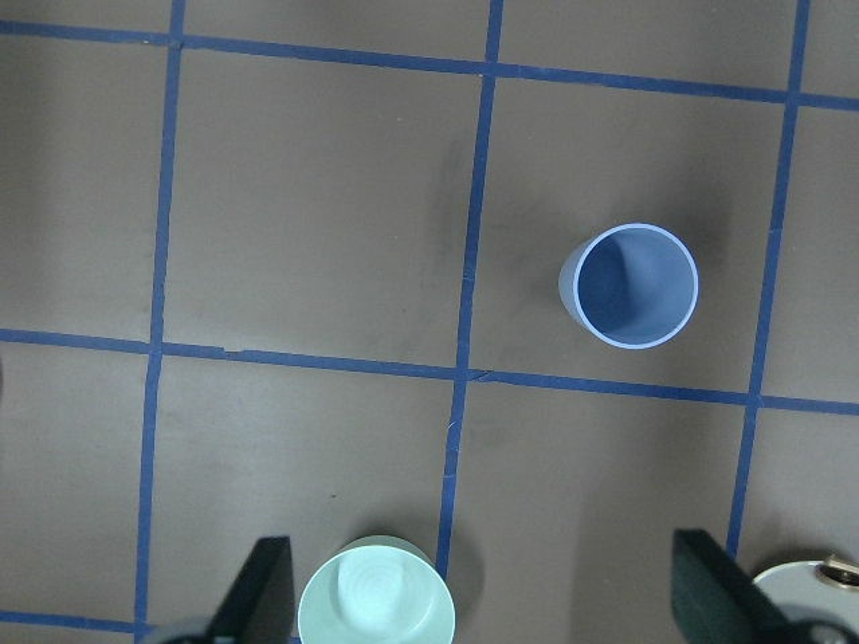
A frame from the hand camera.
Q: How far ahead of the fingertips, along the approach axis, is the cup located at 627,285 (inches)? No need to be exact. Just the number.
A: 13
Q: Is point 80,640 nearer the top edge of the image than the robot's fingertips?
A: no
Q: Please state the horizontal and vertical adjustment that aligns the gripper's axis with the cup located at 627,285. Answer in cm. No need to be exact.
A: right: 14, up: 5
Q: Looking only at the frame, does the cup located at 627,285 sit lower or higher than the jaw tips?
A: higher
